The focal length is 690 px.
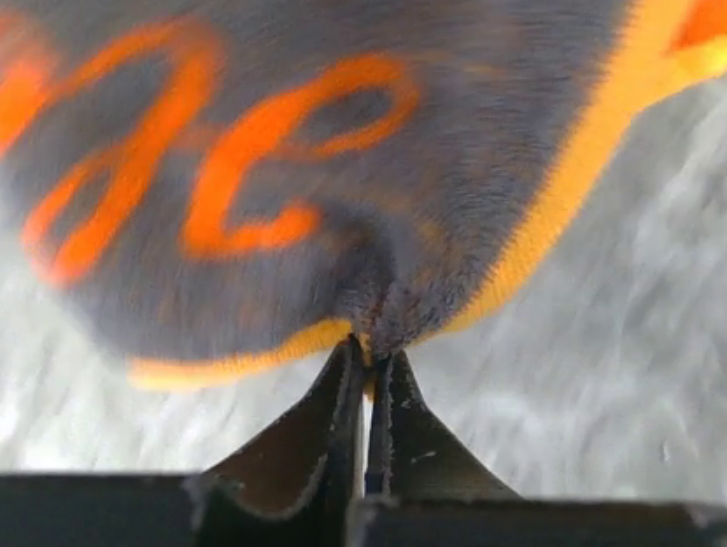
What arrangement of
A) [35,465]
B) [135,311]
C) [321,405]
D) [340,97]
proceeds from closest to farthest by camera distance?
[321,405] < [340,97] < [135,311] < [35,465]

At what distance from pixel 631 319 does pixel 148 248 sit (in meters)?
0.108

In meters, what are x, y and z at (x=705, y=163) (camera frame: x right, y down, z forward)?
(0.070, -0.023, 0.137)

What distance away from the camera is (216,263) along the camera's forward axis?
14.4 cm

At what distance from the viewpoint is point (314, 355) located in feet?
0.525

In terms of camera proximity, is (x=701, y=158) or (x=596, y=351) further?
(x=596, y=351)

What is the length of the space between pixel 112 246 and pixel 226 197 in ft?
0.085

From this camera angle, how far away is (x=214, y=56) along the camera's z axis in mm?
124

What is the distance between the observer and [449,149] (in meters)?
0.132

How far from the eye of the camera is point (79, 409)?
0.170 meters

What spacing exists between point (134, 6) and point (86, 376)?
87 mm

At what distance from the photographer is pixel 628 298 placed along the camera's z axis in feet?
0.504

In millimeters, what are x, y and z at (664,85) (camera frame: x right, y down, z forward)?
(57, -36, 127)

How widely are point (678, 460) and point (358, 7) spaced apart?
0.143 m

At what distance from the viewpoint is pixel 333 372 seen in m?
0.124

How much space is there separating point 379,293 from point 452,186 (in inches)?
1.07

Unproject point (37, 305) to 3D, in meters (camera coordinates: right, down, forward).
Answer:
(-0.072, 0.007, 0.155)

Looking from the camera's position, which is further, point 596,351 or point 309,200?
point 596,351

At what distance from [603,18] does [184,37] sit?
7.4cm

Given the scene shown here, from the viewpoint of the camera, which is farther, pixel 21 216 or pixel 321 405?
pixel 21 216

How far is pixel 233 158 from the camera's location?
13.3 centimetres

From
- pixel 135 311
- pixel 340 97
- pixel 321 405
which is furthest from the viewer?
pixel 135 311

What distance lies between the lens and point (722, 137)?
13.4 centimetres
